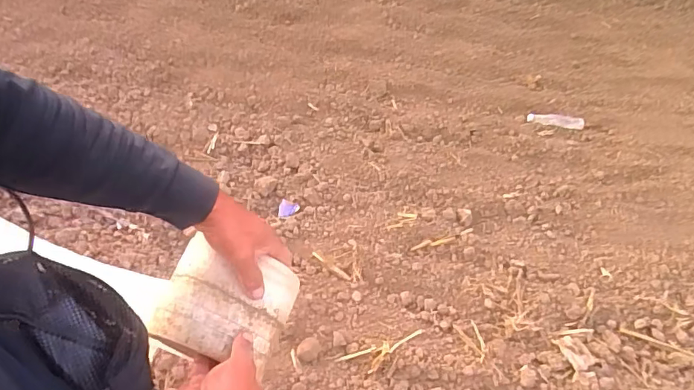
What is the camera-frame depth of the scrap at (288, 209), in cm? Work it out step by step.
Edge pixels: (278, 208), (300, 208)
True size across the view: about 8.5 cm
Size in pixels = 300 - 278 = 22 px
Focal length: about 480 px
Depth = focal length * true size / size in pixels = 480 * 8.5 / 22 = 185.5 cm
